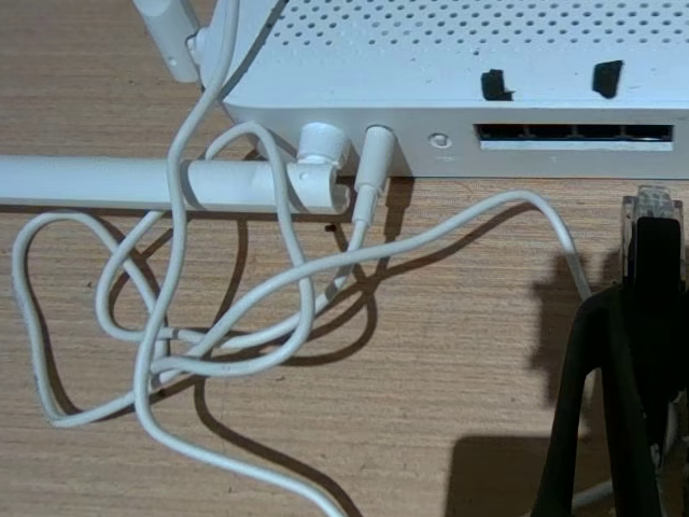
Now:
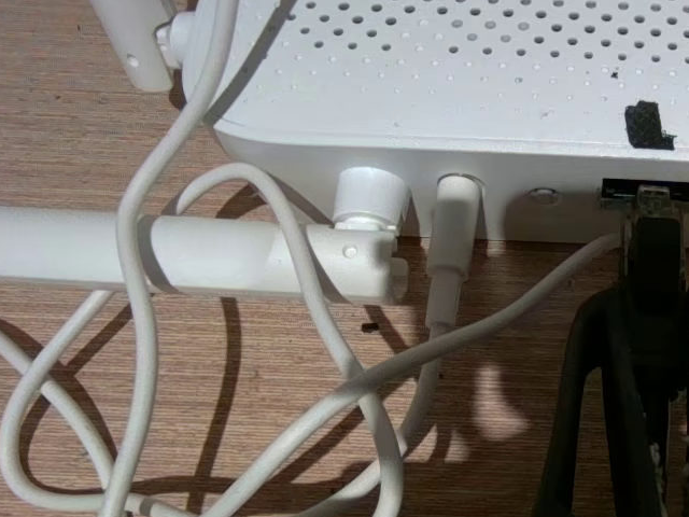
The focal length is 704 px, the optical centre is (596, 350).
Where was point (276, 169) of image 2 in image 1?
[270, 125]
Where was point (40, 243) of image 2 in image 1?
[117, 172]
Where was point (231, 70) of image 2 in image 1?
[236, 62]
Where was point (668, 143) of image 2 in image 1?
[508, 96]
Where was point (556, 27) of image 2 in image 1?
[440, 23]
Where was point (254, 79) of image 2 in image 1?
[247, 60]
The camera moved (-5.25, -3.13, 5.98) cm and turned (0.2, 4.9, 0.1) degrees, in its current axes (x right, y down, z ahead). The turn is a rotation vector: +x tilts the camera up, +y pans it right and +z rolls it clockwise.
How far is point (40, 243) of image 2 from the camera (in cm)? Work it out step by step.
In image 1: (117, 172)
Lens distortion: too large to triangulate
Depth ≈ 13.1 cm
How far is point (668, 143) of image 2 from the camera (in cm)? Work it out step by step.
In image 1: (508, 96)
Lens distortion: small
Without the rotation = (508, 96) rotated by (-0.2, -4.9, -0.1) degrees = (446, 95)
Shift in x = 446 - 668 = -222 px
Pixels from centre = 446 - 596 = -150 px
Depth = (focal length * move right - pixels from centre * move ahead) / shift = (704 * (-5.25) - (-150) * 5.98) / (-222) = (-3696 - (-897)) / (-222) = -2799 / (-222) = 12.6 cm
